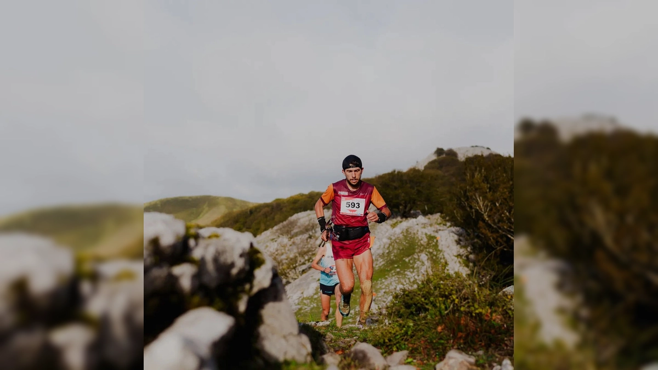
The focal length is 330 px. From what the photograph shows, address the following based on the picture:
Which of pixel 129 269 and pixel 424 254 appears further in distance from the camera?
pixel 424 254

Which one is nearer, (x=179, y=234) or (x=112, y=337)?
(x=112, y=337)

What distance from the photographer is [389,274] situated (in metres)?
11.3

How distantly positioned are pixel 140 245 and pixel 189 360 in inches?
37.3

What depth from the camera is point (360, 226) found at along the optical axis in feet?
17.3

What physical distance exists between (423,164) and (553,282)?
38.3m

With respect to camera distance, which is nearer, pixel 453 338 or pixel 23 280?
pixel 23 280

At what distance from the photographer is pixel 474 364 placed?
3336 mm

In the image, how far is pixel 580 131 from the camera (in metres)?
2.10

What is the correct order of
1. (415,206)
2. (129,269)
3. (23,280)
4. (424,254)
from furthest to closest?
(415,206) → (424,254) → (129,269) → (23,280)

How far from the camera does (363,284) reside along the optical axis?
17.1ft

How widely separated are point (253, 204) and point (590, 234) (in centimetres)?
3100

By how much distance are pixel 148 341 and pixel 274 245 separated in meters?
16.9

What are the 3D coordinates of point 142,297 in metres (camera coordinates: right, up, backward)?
(-1.43, -0.86, -2.54)

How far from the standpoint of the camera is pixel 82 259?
2199 millimetres

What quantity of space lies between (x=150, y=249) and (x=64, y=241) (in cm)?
64

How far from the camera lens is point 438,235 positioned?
13320 mm

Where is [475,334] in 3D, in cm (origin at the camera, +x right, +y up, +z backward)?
(168, -171, -380)

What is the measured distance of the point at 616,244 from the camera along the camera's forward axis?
6.22ft

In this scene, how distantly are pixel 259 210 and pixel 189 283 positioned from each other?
2675cm

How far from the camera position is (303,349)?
337 centimetres

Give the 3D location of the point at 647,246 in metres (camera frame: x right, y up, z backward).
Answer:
(1.81, -0.35, -1.88)

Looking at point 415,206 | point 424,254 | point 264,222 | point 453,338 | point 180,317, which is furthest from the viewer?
point 264,222
